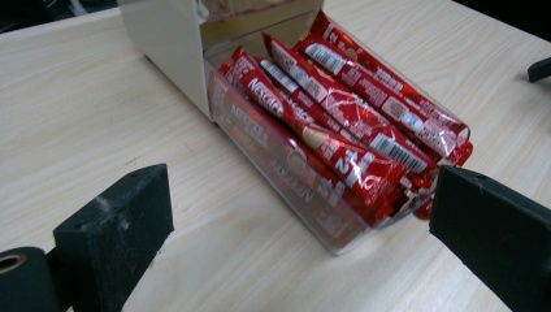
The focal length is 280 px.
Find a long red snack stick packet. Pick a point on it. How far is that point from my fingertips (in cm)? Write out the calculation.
Where the fingertips would meet: at (299, 174), depth ≈ 11.4 cm
Long red snack stick packet: at (324, 29), depth ≈ 24.0 cm
Ahead = object depth - fingertip depth = 24.0 - 11.4 = 12.6 cm
Right of the fingertips ≈ 3.2 cm
Down from the fingertips ≈ -11.6 cm
Straight-line distance = √(ahead² + right² + down²) = √(12.6² + 3.2² + (-11.6)²) = 17.4 cm
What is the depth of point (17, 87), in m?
0.270
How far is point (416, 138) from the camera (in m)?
0.194
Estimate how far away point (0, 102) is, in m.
0.257
